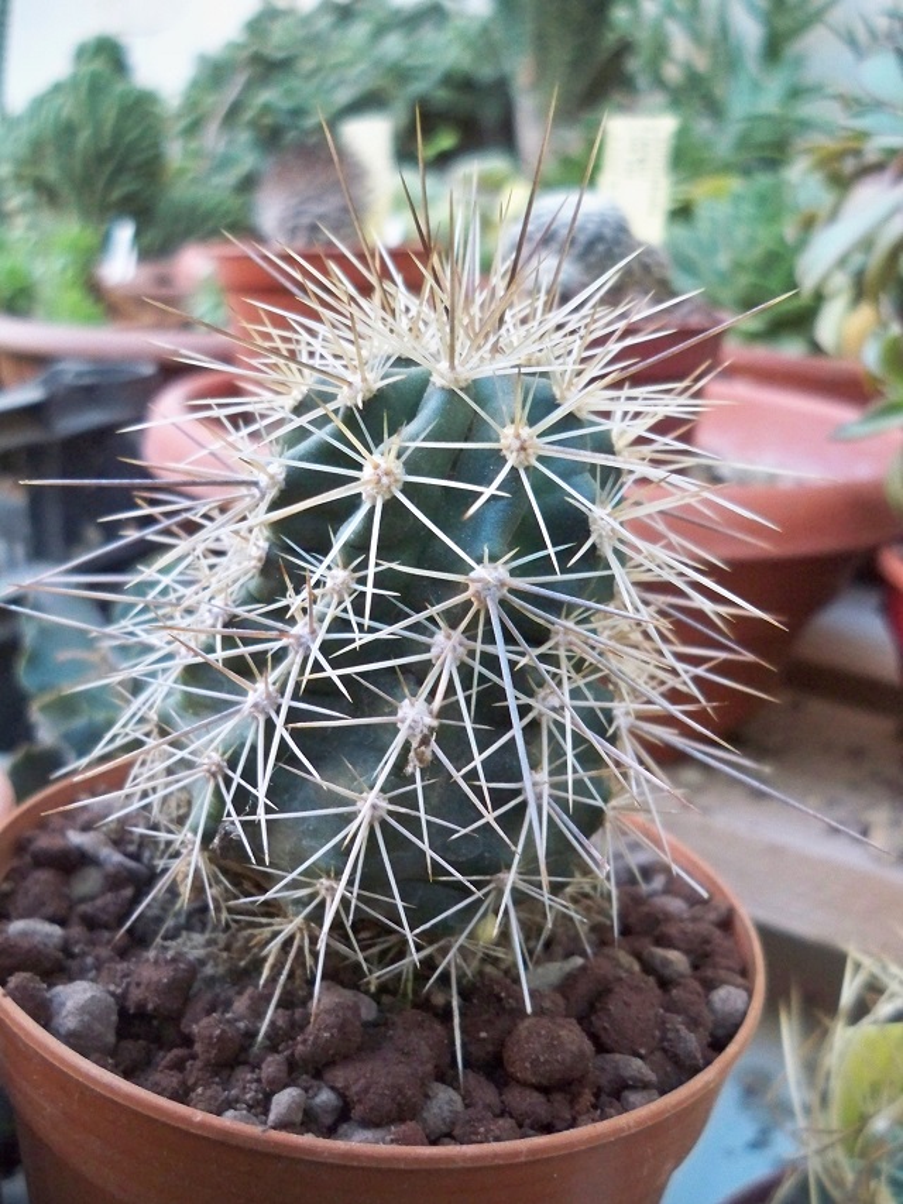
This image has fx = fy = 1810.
Query: Let's figure out how wide the red lava rock at x=378, y=1088 is. Use a full sentence.
Result: The breadth of the red lava rock at x=378, y=1088 is about 0.5 inches.
Query: If you measured straight from the small stone at x=548, y=1052 to the red lava rock at x=378, y=1088 with a ruler, what would you get? Use a full sentence.
Result: The actual distance between the small stone at x=548, y=1052 and the red lava rock at x=378, y=1088 is close to 0.8 inches.
Query: Estimate the camera's range to the red lava rock at x=378, y=1088. Use a full sentence.
Result: The camera sees the red lava rock at x=378, y=1088 at a depth of 8.3 inches.
Query: How wide is the small stone at x=548, y=1052, for grasping purposes? Tell me briefly.
Result: The small stone at x=548, y=1052 is roughly 0.4 inches across.
